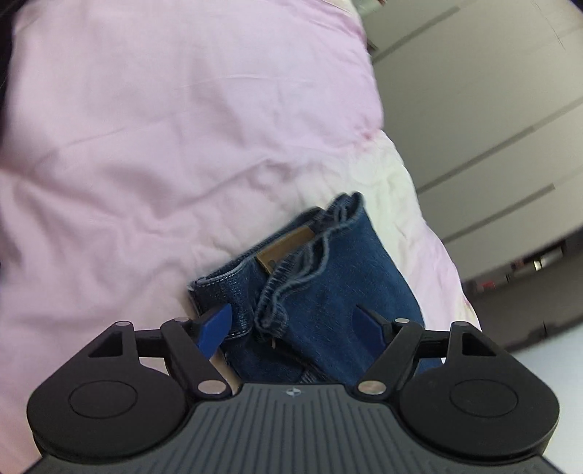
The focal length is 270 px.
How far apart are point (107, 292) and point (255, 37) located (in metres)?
0.27

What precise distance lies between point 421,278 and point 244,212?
1.302 feet

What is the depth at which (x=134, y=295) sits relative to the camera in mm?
137

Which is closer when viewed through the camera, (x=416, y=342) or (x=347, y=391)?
(x=347, y=391)

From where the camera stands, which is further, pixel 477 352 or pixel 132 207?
pixel 132 207

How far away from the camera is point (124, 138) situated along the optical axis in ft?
0.44

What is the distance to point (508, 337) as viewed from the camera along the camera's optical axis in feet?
6.00

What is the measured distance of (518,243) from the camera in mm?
1417

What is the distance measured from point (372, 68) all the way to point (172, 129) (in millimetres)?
1588

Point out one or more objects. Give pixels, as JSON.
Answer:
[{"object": "pants", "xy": [328, 292]}]

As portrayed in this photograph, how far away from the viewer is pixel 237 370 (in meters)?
0.17

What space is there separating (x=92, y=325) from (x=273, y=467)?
0.13 m

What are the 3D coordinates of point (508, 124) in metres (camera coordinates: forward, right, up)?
(1.101, 1.276, 0.695)

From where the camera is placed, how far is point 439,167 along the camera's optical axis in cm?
145.8

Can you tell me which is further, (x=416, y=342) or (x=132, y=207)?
(x=132, y=207)

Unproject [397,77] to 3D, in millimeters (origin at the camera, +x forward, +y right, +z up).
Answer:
(1279, 606, 960)

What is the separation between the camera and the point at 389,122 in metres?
1.45

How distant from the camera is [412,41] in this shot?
1110 mm
